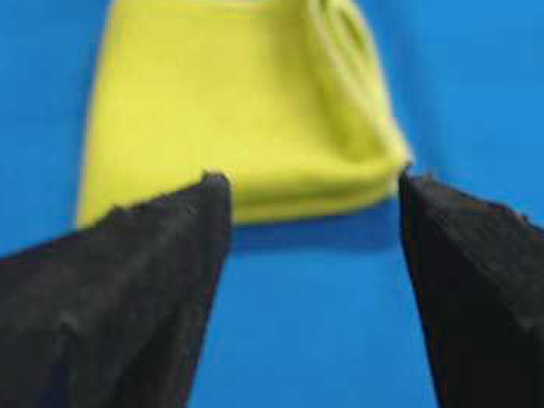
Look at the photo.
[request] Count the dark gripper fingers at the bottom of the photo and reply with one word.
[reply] Two
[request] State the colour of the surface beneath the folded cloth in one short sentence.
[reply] The surface is blue.
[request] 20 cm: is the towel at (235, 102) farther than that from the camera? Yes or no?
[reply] yes
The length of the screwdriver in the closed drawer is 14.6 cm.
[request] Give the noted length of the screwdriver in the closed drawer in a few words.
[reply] 14.6 cm
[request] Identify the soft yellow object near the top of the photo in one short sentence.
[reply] It is a folded piece of cloth.
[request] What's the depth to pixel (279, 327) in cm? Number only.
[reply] 38.8
